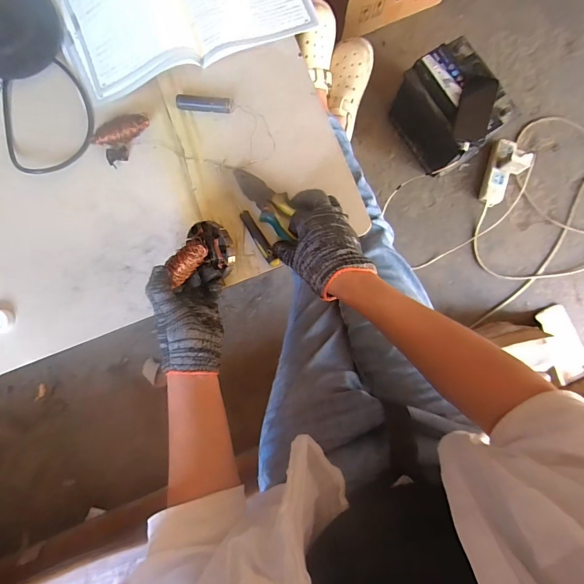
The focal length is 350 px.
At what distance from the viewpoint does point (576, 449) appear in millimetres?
249

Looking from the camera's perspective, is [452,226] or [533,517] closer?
[533,517]

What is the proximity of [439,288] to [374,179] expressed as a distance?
338mm

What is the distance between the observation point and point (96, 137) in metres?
0.478

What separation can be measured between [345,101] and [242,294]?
1.718 feet

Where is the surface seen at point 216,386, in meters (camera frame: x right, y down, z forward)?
(-0.088, 0.110, 0.407)

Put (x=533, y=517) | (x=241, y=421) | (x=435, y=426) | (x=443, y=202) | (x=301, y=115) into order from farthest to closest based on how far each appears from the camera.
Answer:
(x=443, y=202) > (x=241, y=421) > (x=301, y=115) > (x=435, y=426) > (x=533, y=517)

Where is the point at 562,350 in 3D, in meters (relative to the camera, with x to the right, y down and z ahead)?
(0.669, 0.144, 0.863)

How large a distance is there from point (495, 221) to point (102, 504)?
1.255 m

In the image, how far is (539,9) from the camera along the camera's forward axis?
39.42 inches

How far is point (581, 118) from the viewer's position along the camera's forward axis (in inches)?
40.37

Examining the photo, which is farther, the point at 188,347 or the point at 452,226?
the point at 452,226

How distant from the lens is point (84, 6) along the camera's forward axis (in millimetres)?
485

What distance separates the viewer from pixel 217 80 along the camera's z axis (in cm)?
50.6

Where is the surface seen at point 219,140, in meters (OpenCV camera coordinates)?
(-0.102, -0.215, 0.495)

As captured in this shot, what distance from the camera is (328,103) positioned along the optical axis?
81.8 centimetres

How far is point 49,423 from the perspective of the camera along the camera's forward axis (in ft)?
2.961

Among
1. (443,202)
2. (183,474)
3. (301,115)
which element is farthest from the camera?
(443,202)

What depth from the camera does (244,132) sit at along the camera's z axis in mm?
490

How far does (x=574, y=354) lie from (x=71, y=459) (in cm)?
131.4

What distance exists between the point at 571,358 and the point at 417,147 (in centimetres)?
66.2

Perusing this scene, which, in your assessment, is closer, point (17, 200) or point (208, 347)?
point (208, 347)

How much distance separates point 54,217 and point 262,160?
0.984ft
